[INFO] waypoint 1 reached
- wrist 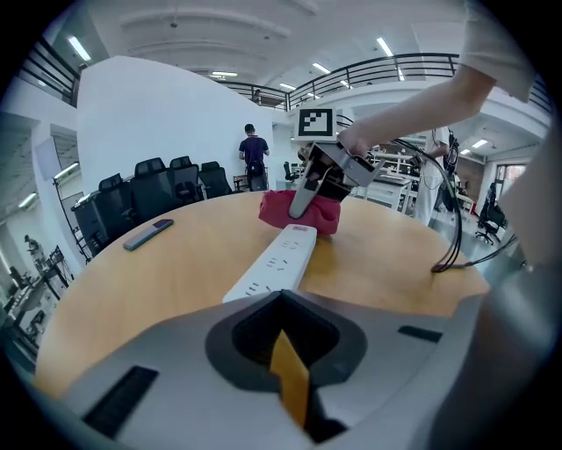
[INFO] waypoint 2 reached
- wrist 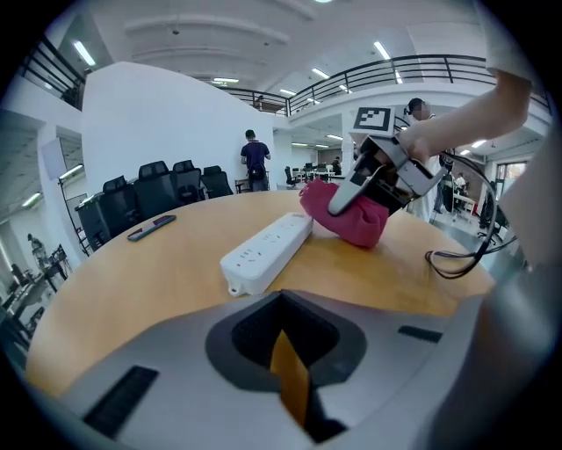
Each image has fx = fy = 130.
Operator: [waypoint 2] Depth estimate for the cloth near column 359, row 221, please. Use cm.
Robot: Approximately 18.3 cm.
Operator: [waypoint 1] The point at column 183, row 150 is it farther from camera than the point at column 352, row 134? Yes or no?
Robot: Yes.
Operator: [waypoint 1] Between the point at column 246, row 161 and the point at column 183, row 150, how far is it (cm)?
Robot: About 115.2 cm.
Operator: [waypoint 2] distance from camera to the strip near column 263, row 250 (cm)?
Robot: The depth is 15.9 cm.
